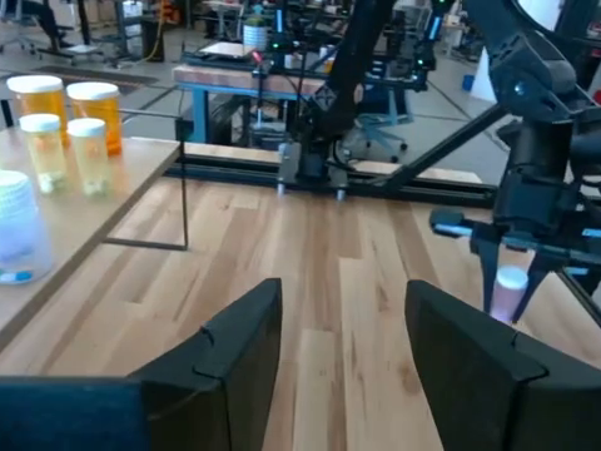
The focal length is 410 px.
Is it an upward or downward move in the gripper's image to point at the white cap located at (29, 83)? Answer in JSON.
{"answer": "up"}
Going 20 cm along the direction the fingers point: short of the white cap located at (29, 83) still? Answer in JSON.
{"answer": true}
what sideways move puts the gripper in line with the white cap located at (29, 83)? (Unit: cm) Answer in JSON. Positive means left.
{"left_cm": 28.6}
